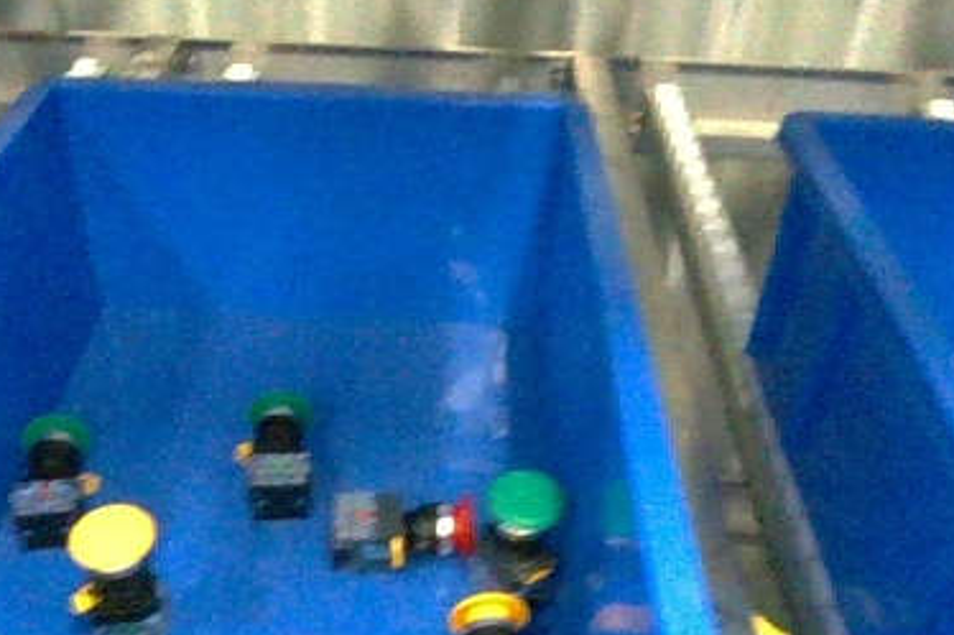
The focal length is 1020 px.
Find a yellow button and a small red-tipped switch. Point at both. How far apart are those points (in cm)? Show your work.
Yellow button: at (110, 539), depth ≈ 51.6 cm
Small red-tipped switch: at (409, 531), depth ≈ 56.7 cm
Difference across the image ≈ 15.2 cm
Depth difference = 56.7 - 51.6 = 5.1 cm
Total distance = √(difference across the image² + depth difference²) = √(15.2² + 5.1²) = 16.0 cm
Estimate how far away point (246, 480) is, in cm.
60.4
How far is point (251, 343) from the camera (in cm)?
74.7
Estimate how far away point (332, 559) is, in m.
0.560
